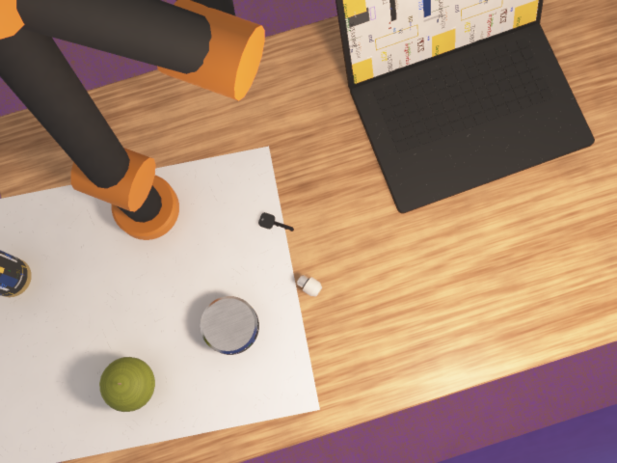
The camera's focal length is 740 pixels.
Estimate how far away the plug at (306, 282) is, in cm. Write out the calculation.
Real size ≈ 3.6 cm
Opposite edges: (299, 278), (319, 291)
Size in the image = √((319 - 299)² + (291 - 278)²) = 24 px
Distance = focal length · real size / size in the image = 740 · 3.6 / 24 = 111.0 cm
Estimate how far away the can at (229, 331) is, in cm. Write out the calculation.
Real size ≈ 8.4 cm
Opposite edges: (229, 296), (229, 354)
Size in the image = 354 - 296 = 58 px
Distance = focal length · real size / size in the image = 740 · 8.4 / 58 = 107.2 cm
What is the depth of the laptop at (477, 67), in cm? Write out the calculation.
Real size ≈ 32.9 cm
Opposite edges: (357, 111), (548, 42)
Size in the image = √((548 - 357)² + (111 - 42)²) = 203 px
Distance = focal length · real size / size in the image = 740 · 32.9 / 203 = 119.9 cm
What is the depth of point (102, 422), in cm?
109.1
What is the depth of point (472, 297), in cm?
111.6
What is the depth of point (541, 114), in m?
1.164
